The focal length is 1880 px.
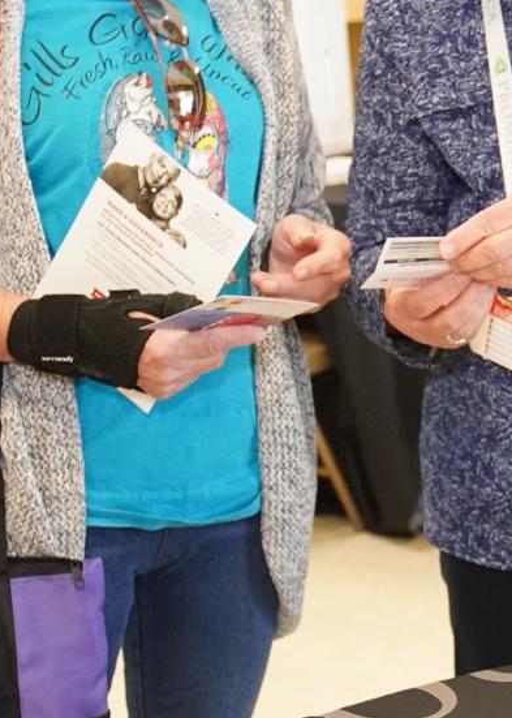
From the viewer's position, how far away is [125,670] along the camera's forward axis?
206 cm

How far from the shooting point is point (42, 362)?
174 cm

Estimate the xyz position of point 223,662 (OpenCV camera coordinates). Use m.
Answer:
(-0.03, 0.32, 1.97)

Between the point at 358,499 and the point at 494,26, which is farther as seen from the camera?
the point at 358,499

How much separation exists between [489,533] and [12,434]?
48 cm

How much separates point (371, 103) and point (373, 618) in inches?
94.1

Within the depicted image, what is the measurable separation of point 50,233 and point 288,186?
292 mm

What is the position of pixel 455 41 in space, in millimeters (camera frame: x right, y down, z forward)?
(196, -313, 1851)

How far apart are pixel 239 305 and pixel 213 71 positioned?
32 cm

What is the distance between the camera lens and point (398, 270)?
1.65 meters

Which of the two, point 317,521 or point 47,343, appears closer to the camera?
point 47,343

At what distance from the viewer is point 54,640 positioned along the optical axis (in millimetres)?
1767

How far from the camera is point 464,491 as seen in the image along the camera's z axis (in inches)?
74.7

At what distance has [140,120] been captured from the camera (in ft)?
5.96

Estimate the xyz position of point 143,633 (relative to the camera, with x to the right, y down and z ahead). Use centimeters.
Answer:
(-12, 29, 197)

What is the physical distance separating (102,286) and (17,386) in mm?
127

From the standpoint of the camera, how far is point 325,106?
5022 millimetres

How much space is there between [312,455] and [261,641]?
0.20 m

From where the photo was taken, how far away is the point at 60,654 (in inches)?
69.6

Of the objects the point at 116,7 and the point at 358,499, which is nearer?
the point at 116,7

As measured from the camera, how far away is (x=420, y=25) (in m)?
1.88
